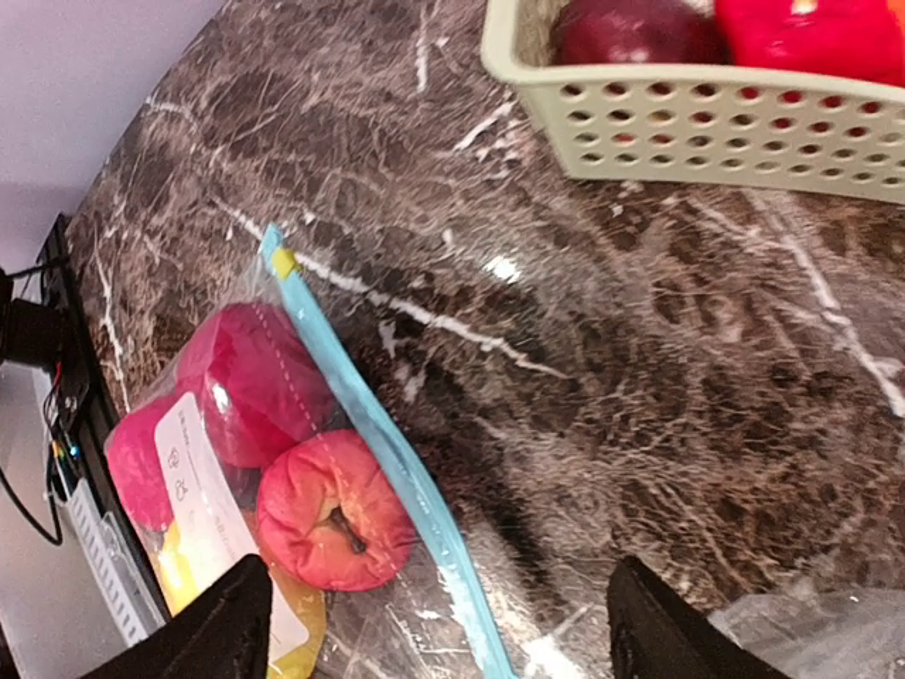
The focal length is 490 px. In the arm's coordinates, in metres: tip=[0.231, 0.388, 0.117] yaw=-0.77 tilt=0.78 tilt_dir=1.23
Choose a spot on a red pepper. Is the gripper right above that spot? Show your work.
Red pepper: pixel (784, 27)
Going straight down, the gripper lands at: (539, 524)
Offset right in the image: about 0.113 m
Offset up in the image: about 0.152 m
Image right, in the arm's axes = (cos(yaw), sin(yaw)) = (cos(-0.77), sin(-0.77)) = (0.718, -0.696)
Image up, in the arm's axes = (-sin(yaw), cos(yaw)) = (0.696, 0.718)
Move = offset right * image right + offset up * image up = 0.113 * (0.718, -0.696) + 0.152 * (0.696, 0.718) = (0.187, 0.030) m
Goal = tip + move = (0.231, 0.388) + (0.187, 0.030) = (0.418, 0.418) m
Distance to move = sqrt(0.187^2 + 0.030^2) = 0.189 m
Lined up (within 0.02 m)? 0.189 >= 0.02, so no
